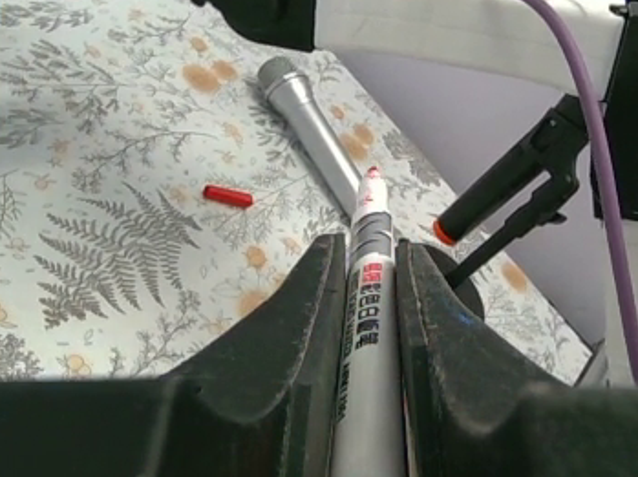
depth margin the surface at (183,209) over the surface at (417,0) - 18.6 cm.
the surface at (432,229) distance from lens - 77.5 cm.
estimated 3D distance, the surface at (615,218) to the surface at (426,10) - 16.0 cm.
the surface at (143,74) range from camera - 65.8 cm.
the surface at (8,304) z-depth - 45.5 cm.
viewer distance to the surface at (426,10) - 40.1 cm.
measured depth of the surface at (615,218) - 39.3 cm.
